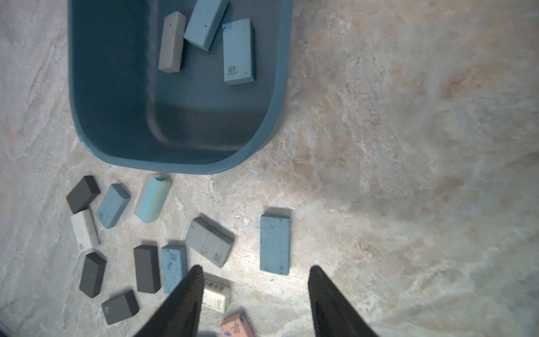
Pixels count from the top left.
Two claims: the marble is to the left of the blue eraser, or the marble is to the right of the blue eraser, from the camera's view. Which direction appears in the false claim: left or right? Left.
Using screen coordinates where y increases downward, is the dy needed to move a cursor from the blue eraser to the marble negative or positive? Negative.
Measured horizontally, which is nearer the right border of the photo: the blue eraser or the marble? The marble.
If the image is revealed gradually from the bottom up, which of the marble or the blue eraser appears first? The blue eraser.
